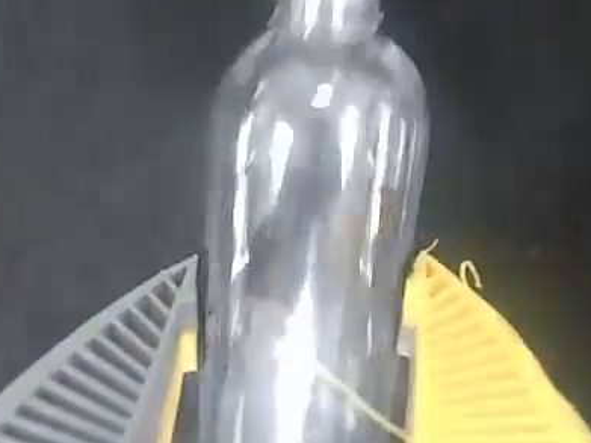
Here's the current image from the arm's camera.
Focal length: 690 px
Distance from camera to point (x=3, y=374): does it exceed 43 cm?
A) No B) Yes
A)
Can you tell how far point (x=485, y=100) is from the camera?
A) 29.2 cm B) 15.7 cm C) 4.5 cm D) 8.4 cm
B)
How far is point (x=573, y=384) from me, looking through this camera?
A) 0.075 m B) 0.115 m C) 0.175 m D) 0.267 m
C)
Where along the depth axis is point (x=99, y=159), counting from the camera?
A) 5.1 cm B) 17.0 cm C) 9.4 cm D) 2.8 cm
B)
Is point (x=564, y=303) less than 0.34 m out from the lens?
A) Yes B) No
A)
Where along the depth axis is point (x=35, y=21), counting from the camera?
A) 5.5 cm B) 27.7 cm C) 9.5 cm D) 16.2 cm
D)
